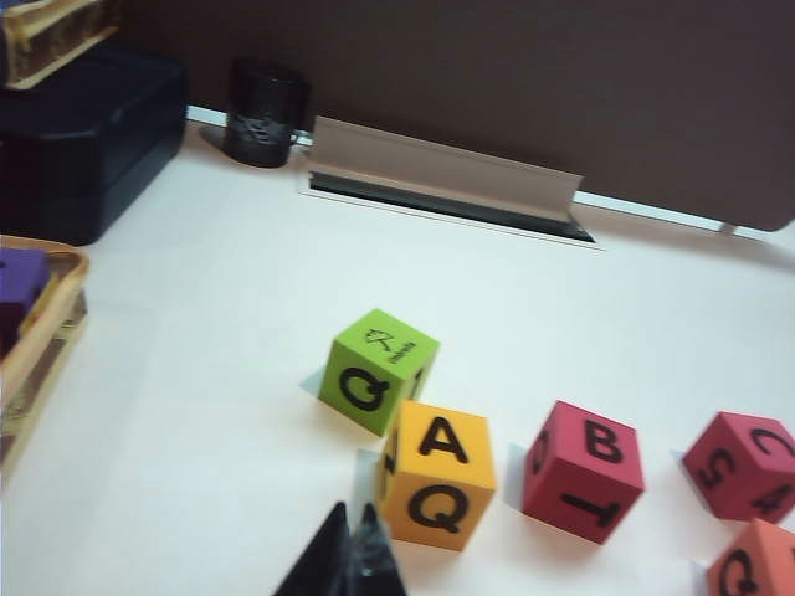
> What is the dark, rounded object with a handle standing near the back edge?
It looks like a black mug.
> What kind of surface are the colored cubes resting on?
They are resting on a smooth white tabletop.
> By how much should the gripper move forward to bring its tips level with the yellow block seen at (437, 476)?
132 mm
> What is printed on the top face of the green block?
A small black umbrella picture with a word
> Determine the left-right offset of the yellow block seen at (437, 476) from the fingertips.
right: 22 mm
